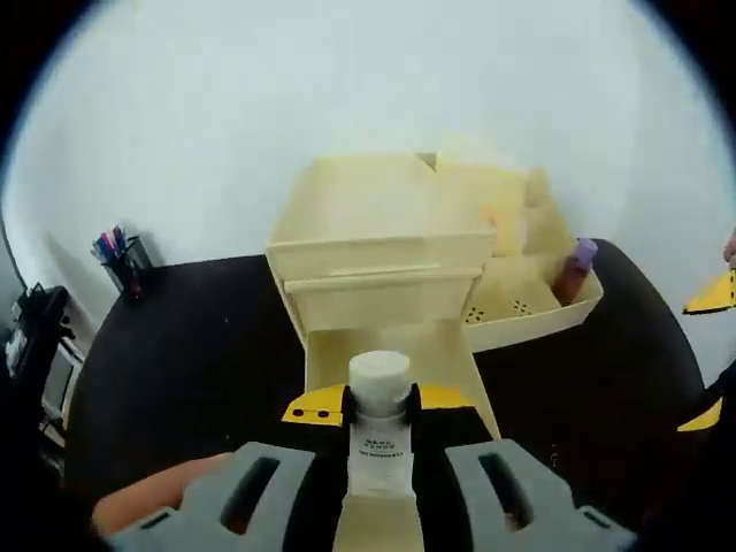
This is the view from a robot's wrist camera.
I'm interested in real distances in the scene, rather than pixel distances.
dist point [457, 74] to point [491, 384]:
36 centimeters
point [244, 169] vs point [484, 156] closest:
point [484, 156]
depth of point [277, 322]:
26 centimeters
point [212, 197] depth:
29 centimeters
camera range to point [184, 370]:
20 centimeters
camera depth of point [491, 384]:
20 centimeters
